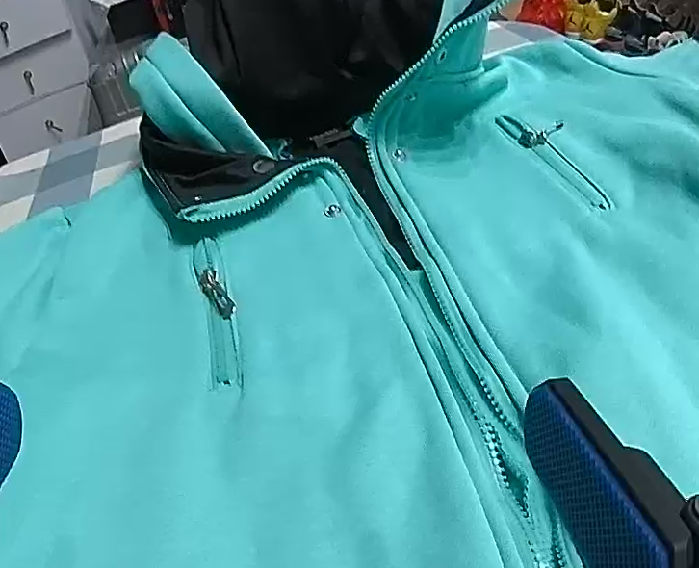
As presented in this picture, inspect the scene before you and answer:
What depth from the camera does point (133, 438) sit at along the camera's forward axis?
0.725 ft

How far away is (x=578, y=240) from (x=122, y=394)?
0.723 ft

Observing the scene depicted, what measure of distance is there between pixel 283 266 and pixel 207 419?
0.312 ft

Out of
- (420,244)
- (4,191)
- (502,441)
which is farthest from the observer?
(4,191)

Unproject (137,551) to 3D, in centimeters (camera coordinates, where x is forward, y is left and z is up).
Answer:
(18.0, 6.9, -9.4)

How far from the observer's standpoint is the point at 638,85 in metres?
0.34

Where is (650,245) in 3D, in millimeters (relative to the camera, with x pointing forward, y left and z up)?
(253, -142, 14)

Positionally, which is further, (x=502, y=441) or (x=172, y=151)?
(x=172, y=151)

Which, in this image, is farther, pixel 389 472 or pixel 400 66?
pixel 400 66

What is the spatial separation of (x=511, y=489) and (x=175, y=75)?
1.004 ft

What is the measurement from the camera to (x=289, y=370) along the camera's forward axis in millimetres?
242

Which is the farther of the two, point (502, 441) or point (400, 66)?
point (400, 66)

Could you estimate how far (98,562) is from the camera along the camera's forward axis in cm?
17.5

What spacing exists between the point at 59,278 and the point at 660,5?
5.412 ft

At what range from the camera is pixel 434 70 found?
335 millimetres

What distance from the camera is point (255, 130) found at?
37.4 cm

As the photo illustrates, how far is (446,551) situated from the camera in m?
0.17

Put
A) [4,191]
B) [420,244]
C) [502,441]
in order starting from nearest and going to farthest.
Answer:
[502,441], [420,244], [4,191]

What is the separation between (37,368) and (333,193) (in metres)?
0.19

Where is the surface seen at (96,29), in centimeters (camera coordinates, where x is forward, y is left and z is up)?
(129.6, 63.1, 63.9)

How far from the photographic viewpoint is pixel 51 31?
1.12 m

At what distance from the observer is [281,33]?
0.35 m

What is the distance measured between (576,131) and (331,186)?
0.16m
